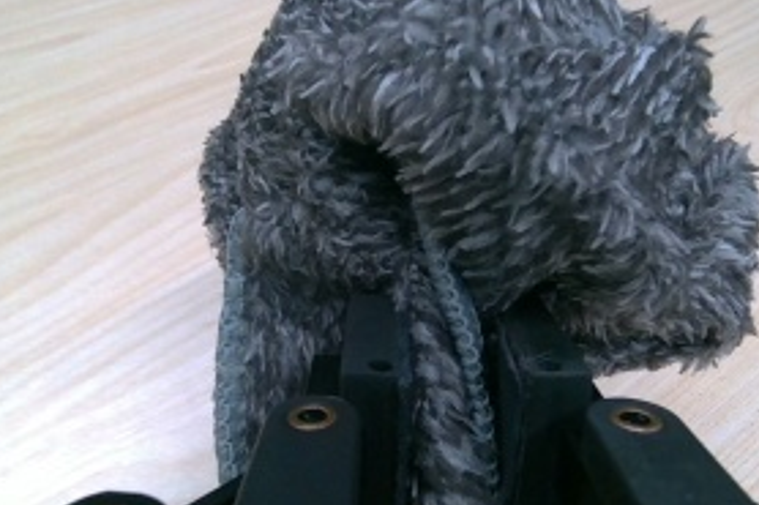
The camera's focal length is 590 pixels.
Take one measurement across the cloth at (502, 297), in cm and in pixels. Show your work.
True size ≈ 8.6 cm
Edge pixels: (225, 297), (752, 297)
Apparent size = 752 - 225 = 527 px
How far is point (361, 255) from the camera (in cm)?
9.3
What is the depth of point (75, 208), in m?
0.24
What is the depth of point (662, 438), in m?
0.07
